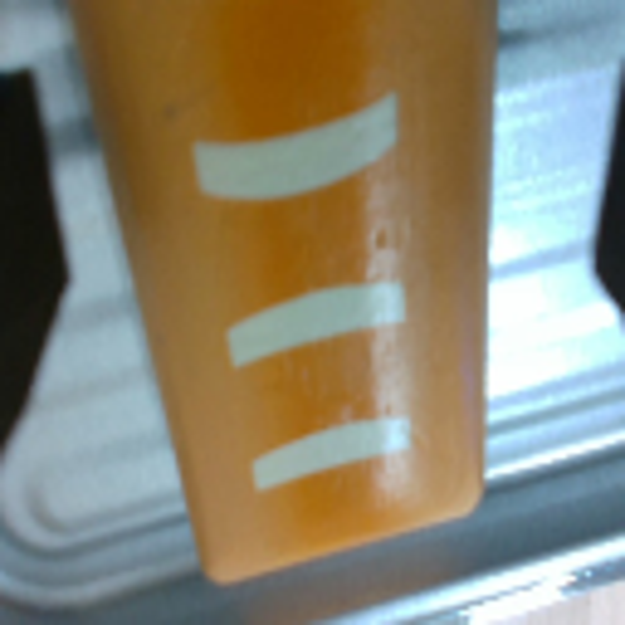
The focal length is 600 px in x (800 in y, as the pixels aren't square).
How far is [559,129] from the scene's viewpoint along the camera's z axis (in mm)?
97

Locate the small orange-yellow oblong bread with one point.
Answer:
(305, 280)

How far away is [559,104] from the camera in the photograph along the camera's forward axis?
9.6 centimetres
